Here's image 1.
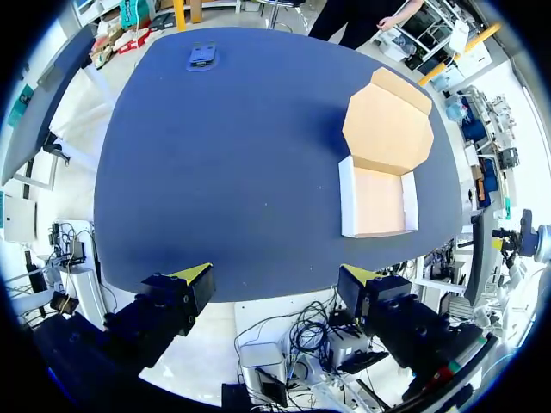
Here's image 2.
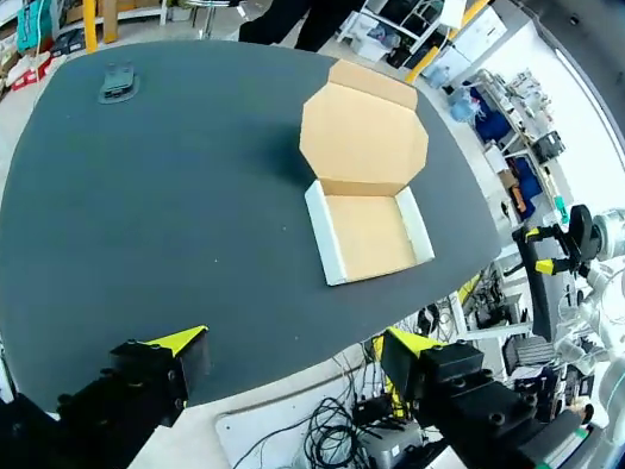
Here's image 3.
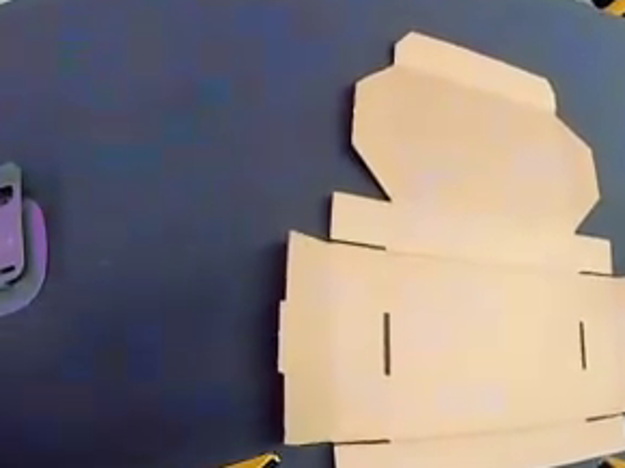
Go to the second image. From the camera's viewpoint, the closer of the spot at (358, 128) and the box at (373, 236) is the spot at (358, 128).
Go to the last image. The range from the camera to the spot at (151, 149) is 32 cm.
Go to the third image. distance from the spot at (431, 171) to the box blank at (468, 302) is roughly 11 cm
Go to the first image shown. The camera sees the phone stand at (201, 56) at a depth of 29 cm.
